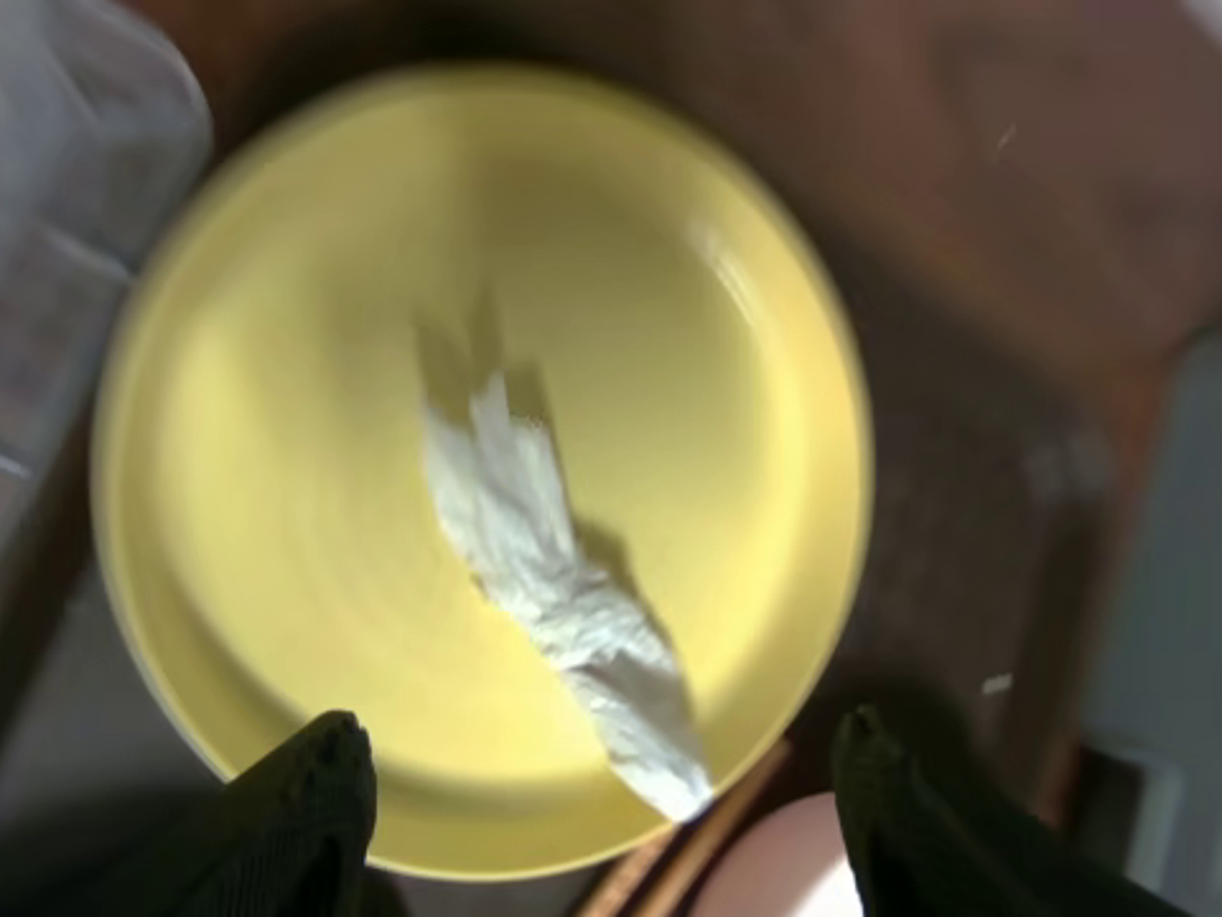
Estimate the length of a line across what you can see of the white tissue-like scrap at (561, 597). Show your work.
Actual size ≈ 11.1 cm
Opposite edges: (467, 433), (689, 820)
Size in pixels = sqrt((689 - 467)^2 + (820 - 433)^2) = 446 px
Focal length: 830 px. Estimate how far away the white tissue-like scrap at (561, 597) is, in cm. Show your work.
Depth = focal length * actual size / size in pixels = 830 * 11.1 / 446 = 20.7 cm
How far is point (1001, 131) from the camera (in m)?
0.286
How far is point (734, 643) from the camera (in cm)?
23.2
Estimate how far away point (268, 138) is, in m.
0.169
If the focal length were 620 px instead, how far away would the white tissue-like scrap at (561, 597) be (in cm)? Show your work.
Depth = focal length * actual size / size in pixels = 620 * 11.1 / 446 = 15.4 cm
